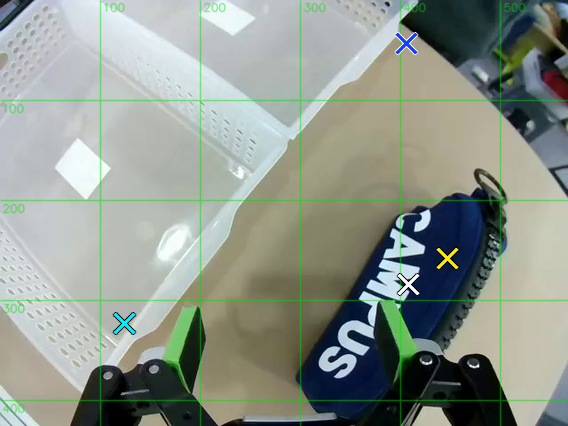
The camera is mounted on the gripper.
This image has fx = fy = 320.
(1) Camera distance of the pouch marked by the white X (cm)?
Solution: 22.1 cm.
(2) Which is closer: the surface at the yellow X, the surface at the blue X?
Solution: The surface at the yellow X.
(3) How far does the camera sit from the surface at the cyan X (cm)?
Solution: 22.9 cm.
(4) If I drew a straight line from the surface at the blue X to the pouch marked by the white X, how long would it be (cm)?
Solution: 27.7 cm.
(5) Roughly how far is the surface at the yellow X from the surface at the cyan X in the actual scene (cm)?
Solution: 25.0 cm.
